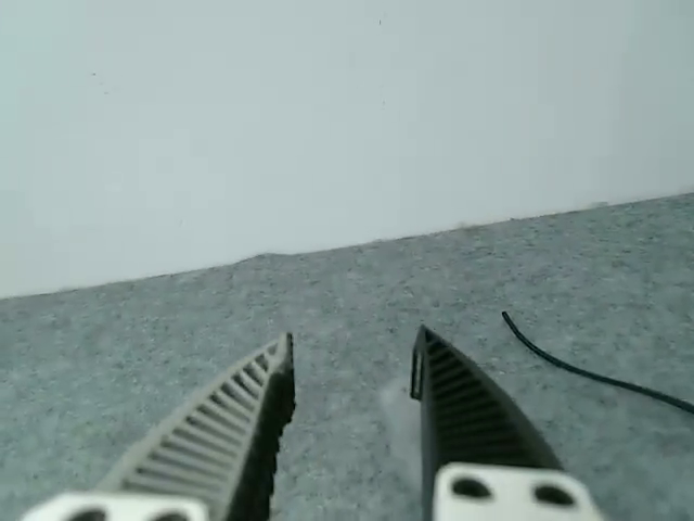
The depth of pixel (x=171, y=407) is 31.0 cm.
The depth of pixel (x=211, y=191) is 41.5 cm.
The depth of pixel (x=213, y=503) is 7.4 cm.
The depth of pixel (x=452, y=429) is 9.0 cm.
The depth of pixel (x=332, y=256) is 43.0 cm.
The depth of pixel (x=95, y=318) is 41.4 cm.
